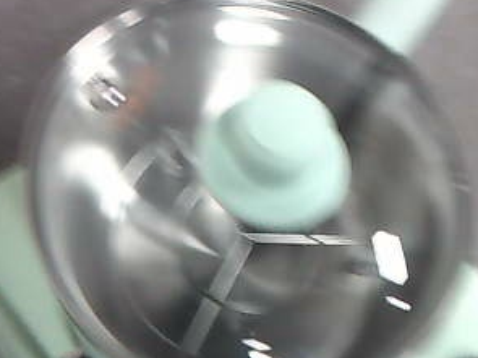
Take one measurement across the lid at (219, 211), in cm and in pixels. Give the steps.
Physical size ≈ 15.2 cm
Edge pixels: (60, 297), (429, 99)
Size in the image = √((429 − 60)² + (297 − 99)²) = 419 px
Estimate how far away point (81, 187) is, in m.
0.257
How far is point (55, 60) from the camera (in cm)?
41.9
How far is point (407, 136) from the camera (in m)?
0.292
